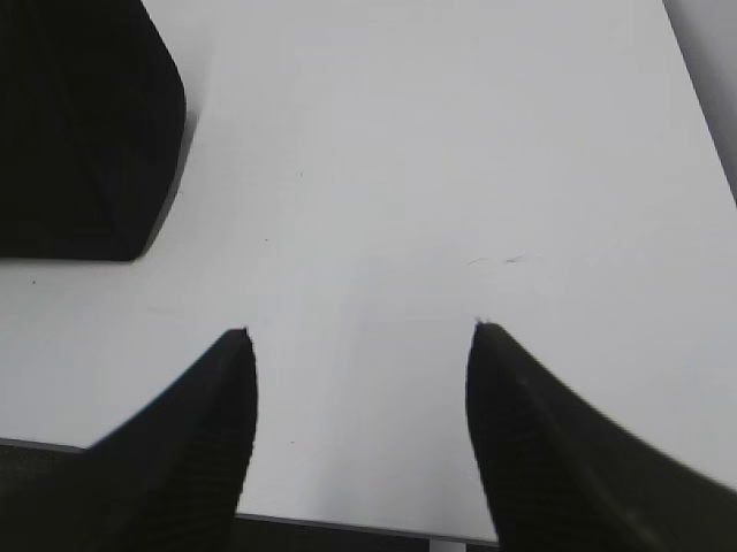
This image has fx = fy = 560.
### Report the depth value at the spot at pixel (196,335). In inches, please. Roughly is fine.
14

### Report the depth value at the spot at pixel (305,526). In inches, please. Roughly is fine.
12

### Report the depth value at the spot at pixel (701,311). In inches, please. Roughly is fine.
15

